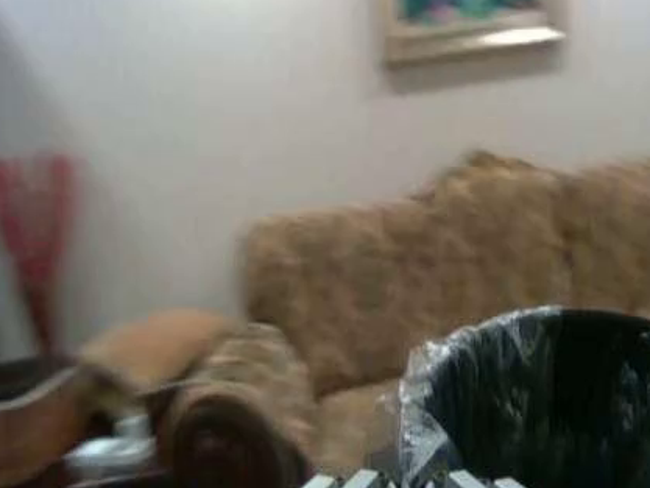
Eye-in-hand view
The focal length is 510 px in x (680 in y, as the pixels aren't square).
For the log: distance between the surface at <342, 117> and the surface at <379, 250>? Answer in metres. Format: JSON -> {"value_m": 0.52}
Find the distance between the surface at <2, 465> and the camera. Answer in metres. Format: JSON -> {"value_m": 1.51}
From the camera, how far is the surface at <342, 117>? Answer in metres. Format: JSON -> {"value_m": 2.21}
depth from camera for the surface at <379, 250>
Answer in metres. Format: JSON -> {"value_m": 1.95}
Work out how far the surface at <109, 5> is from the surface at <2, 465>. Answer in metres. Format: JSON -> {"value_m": 1.38}
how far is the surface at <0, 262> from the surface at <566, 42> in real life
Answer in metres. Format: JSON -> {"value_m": 2.52}
